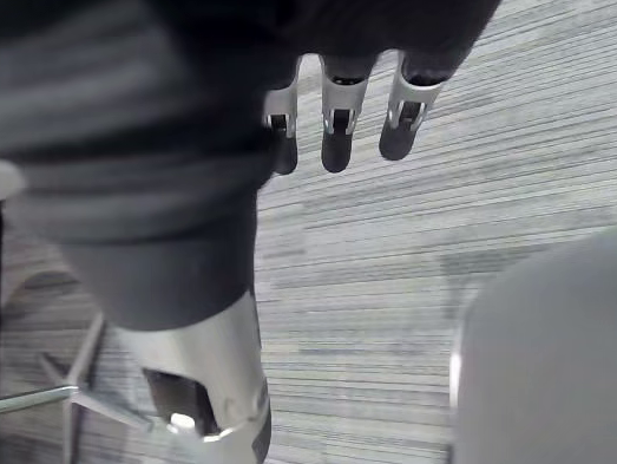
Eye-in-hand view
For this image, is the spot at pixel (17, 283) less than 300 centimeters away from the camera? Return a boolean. true
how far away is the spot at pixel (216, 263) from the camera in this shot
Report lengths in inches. Around 2.4 inches.
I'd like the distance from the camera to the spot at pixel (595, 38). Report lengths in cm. 54.2 centimeters.
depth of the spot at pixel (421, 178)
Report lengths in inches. 24.1 inches from the camera.
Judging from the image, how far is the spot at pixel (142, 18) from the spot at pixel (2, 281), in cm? 152.4 centimeters
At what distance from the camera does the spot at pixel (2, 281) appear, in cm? Close to 114.2 centimeters.
